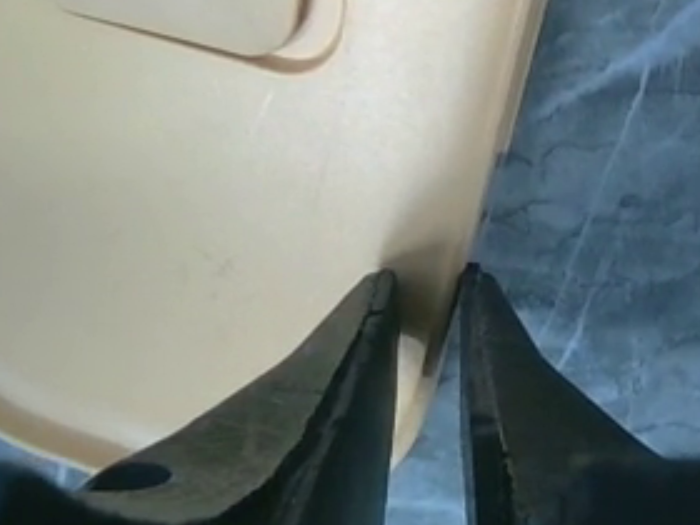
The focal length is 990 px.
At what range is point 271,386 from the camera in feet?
0.33

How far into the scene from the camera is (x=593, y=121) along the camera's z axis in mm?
134

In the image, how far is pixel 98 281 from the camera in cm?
17.1

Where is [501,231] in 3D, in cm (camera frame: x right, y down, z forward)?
(2.3, -0.5, 14.8)

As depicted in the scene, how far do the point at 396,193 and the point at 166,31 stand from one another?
0.133 feet

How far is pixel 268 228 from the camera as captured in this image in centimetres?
15.6

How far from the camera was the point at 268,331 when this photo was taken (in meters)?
0.17

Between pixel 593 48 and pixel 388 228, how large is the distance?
4.1cm

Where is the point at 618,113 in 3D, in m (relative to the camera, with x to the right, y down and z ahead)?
(0.037, -0.021, 0.133)

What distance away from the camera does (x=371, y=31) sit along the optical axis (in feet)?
0.44

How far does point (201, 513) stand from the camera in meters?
0.06

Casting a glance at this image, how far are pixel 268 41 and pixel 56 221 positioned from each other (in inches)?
2.05

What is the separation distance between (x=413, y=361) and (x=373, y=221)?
2.6cm

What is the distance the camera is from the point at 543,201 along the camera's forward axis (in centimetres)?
14.3

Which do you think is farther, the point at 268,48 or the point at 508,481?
the point at 268,48

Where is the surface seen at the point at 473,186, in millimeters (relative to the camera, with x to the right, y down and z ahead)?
(18, -11, 142)

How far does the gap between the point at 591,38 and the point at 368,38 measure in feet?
0.10

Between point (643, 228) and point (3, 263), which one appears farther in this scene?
point (3, 263)

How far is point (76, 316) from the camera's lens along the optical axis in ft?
0.58

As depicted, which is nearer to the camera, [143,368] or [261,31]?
[261,31]

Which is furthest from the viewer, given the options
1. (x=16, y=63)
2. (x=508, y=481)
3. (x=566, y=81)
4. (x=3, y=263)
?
(x=3, y=263)

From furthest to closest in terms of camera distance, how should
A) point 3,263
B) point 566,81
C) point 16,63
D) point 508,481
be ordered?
point 3,263
point 16,63
point 566,81
point 508,481

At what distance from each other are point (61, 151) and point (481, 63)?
6.9cm
